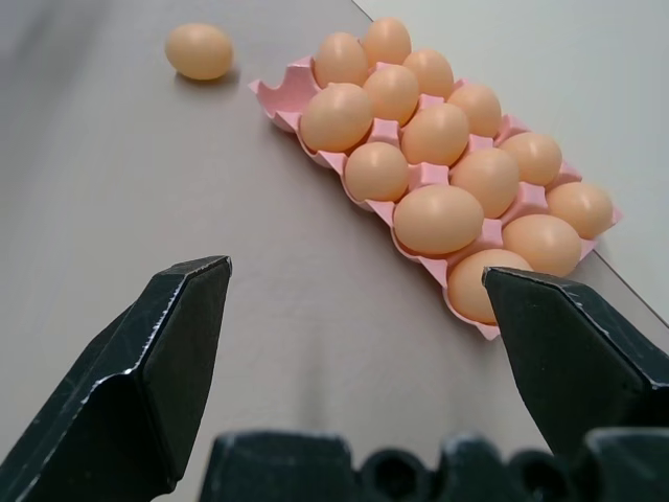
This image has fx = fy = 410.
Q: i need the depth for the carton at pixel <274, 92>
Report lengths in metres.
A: 0.301 meters.
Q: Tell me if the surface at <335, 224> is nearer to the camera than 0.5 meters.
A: Yes.
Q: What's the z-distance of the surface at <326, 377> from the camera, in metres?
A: 0.218 meters.
